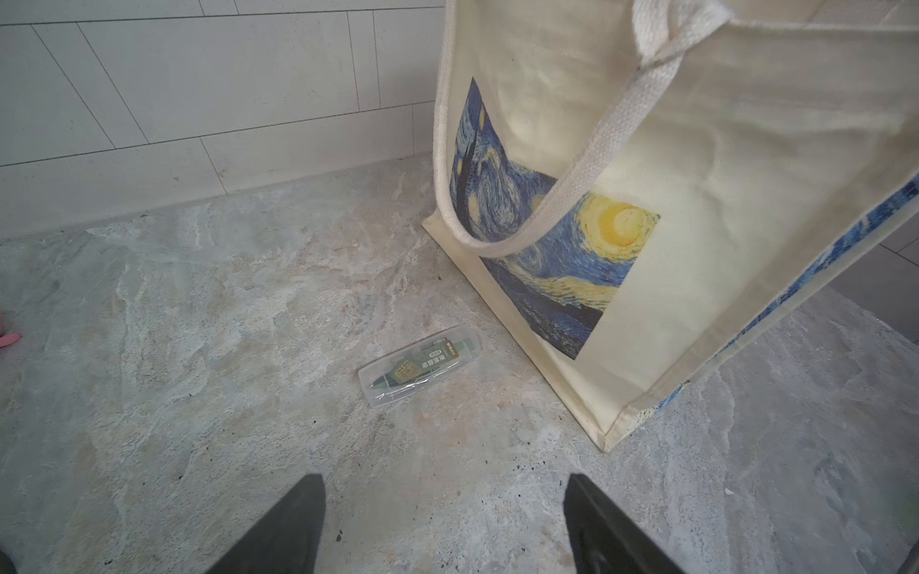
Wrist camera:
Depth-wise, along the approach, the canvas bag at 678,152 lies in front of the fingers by 4 in.
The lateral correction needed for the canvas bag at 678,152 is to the right.
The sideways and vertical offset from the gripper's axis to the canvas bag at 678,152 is 5 in to the right and 3 in up.
